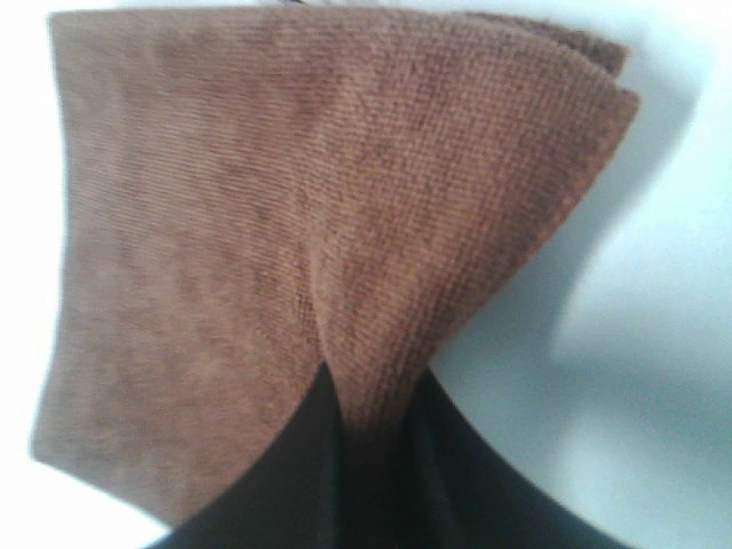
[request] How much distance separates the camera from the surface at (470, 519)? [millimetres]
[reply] I'd say 65 mm.
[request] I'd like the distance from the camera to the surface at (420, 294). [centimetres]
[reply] It's roughly 10.1 cm from the lens.
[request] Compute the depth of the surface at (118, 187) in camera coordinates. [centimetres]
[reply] Around 16.1 cm.
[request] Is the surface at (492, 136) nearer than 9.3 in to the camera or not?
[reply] Yes.
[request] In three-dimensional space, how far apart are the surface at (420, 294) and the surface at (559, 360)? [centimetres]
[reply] About 3.6 cm.
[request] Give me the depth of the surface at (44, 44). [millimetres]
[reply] Looks like 197 mm.
